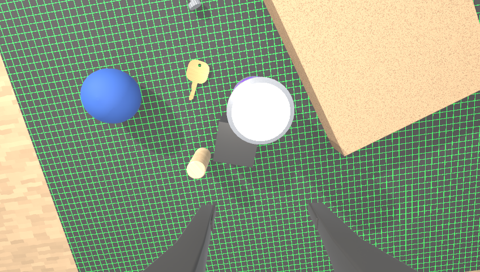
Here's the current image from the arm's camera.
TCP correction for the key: Left by 6.6 cm / up by 6.8 cm
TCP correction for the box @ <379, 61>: Right by 13.7 cm / up by 8.3 cm
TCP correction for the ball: Left by 14.7 cm / up by 4.8 cm
